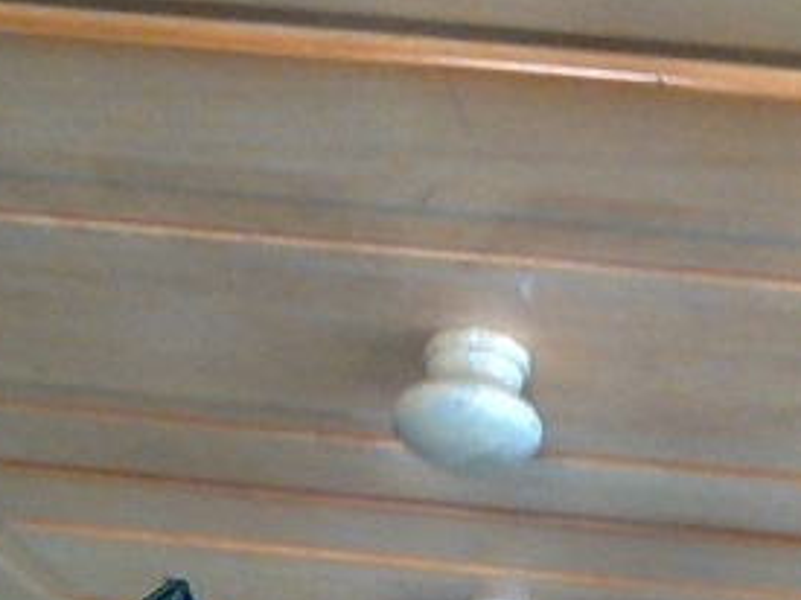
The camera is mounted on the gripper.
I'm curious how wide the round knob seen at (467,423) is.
0.8 in

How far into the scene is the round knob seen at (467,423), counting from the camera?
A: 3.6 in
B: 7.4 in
B: 7.4 in

